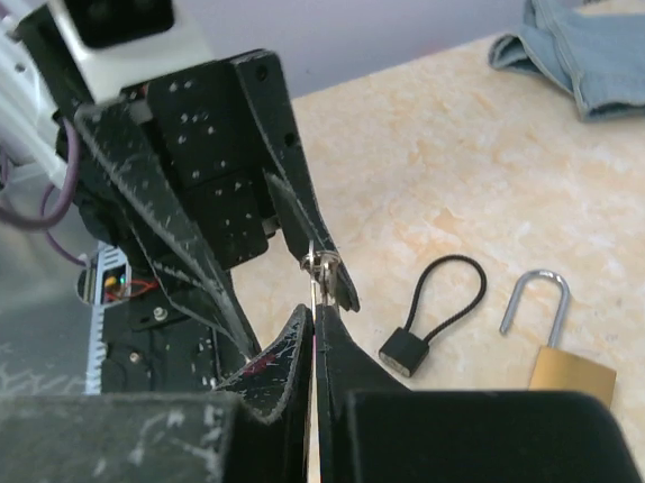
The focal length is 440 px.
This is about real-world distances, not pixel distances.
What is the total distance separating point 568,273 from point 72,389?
49.1 cm

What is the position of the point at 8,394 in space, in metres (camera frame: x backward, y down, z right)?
(-0.435, 0.154, -0.314)

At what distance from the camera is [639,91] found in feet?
1.63

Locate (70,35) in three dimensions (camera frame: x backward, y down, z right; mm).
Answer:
(-181, -84, -103)

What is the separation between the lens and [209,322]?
0.663 ft

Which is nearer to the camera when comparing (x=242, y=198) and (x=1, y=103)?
(x=242, y=198)

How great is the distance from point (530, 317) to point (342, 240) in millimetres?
204

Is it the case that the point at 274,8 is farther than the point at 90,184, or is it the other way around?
the point at 274,8

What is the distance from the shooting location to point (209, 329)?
446 mm

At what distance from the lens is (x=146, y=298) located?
474mm

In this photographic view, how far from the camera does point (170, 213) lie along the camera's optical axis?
182 mm

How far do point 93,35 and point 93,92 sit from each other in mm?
23

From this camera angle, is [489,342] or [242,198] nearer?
[242,198]

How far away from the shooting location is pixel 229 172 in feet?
0.72

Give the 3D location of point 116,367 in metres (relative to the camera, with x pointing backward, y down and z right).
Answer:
(-0.431, 0.125, -0.203)

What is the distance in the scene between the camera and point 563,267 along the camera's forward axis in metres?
0.41

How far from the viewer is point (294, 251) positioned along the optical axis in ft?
0.76

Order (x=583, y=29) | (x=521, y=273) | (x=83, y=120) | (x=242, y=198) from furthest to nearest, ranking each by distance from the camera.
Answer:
(x=583, y=29) → (x=521, y=273) → (x=242, y=198) → (x=83, y=120)

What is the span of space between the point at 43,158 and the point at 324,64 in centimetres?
47.7

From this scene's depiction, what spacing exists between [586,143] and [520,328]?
26.6 cm

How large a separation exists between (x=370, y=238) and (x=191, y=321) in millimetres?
208

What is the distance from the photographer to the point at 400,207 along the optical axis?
503 millimetres

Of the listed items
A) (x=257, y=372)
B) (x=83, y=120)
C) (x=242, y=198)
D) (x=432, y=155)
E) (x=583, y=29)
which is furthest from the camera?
(x=583, y=29)
